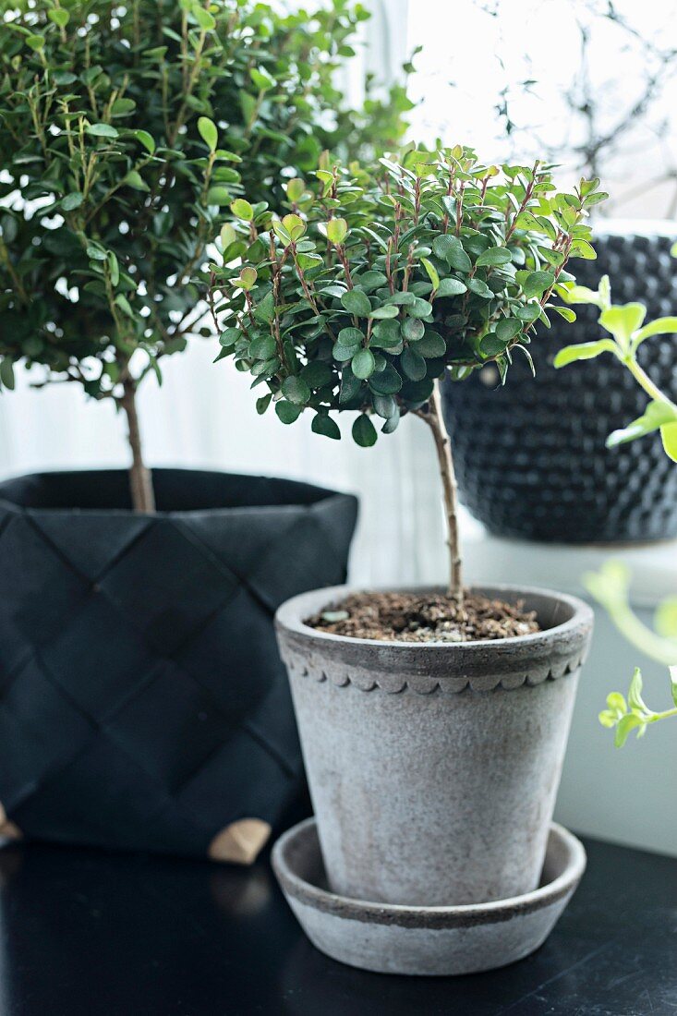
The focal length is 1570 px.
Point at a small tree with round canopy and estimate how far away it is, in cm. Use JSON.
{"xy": [394, 290], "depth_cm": 67.0}
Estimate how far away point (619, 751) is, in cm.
91.2
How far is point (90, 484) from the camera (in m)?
1.025
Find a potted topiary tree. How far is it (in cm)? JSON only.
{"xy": [446, 656], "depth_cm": 71.2}
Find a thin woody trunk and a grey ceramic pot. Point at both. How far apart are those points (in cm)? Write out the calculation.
Thin woody trunk: at (446, 487), depth ≈ 78.4 cm
Grey ceramic pot: at (434, 751), depth ≈ 73.1 cm
Offset across the image ≈ 12.4 cm
Depth offset = 78.4 - 73.1 = 5.3 cm
Distance = √(offset across the image² + depth offset²) = √(12.4² + 5.3²) = 13.5 cm
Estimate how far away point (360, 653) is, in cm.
72.3
